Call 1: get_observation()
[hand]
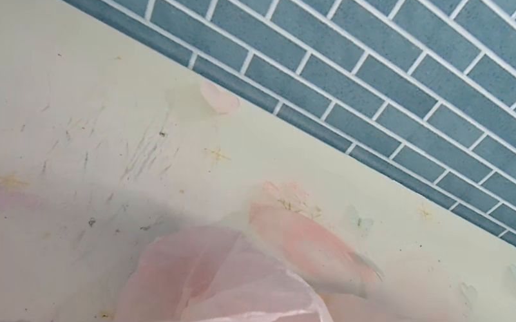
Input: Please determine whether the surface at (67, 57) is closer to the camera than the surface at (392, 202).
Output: yes
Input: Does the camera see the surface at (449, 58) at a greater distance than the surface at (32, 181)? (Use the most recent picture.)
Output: yes
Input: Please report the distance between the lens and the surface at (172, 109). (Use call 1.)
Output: ~543 mm
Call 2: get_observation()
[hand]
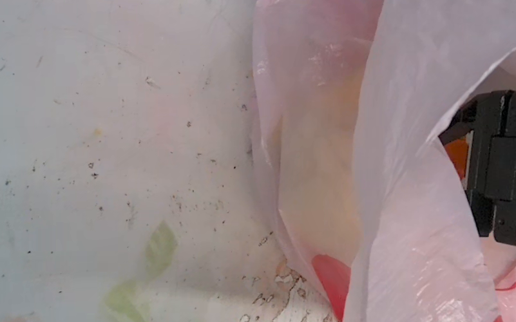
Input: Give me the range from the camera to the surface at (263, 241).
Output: ~272 mm
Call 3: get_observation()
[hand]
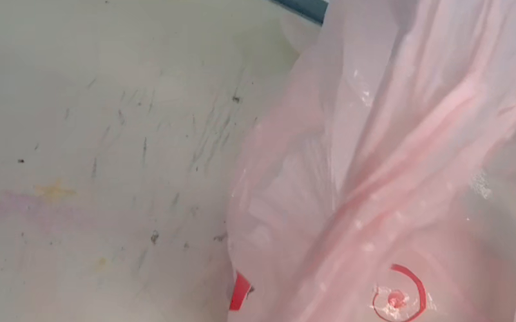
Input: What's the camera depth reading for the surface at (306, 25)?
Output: ~466 mm
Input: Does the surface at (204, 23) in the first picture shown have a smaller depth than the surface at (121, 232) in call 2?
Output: no
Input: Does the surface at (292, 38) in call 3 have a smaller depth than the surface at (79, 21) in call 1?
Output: yes
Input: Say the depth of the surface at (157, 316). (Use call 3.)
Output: ~287 mm
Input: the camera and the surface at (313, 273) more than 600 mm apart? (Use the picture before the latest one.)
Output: no
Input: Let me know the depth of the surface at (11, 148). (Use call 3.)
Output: ~329 mm
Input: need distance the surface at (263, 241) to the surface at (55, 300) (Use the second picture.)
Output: ~114 mm
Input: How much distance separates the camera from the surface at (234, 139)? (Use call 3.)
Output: ~373 mm
